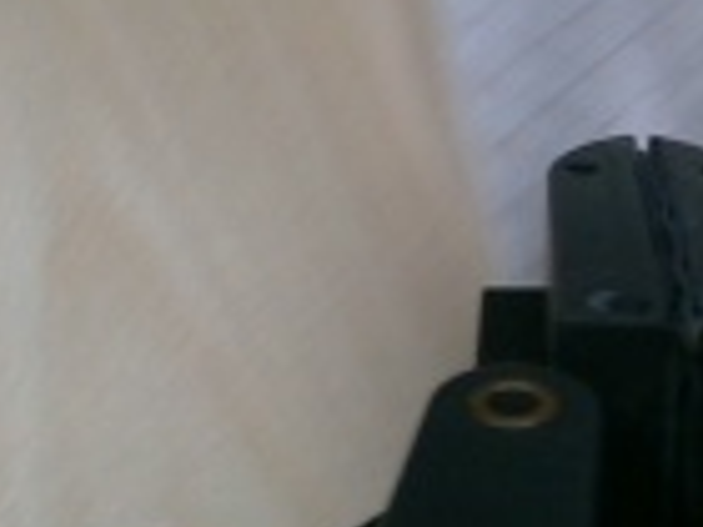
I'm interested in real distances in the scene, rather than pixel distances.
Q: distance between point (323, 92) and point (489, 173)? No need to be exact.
24mm
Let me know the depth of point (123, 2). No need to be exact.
131mm
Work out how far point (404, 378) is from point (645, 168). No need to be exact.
35mm
